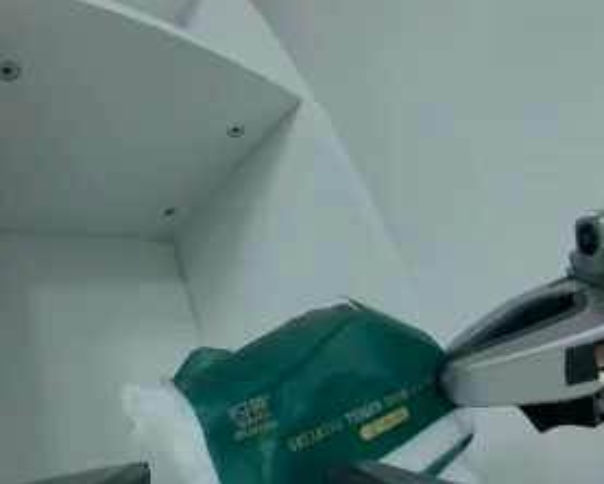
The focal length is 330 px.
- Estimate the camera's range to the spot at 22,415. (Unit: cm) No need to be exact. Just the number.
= 19
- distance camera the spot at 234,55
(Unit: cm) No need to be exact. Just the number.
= 23
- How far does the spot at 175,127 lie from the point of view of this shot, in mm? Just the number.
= 258
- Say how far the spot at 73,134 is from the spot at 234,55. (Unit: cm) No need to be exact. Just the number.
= 13
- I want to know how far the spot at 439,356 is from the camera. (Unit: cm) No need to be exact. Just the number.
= 17
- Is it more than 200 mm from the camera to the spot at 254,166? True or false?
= true
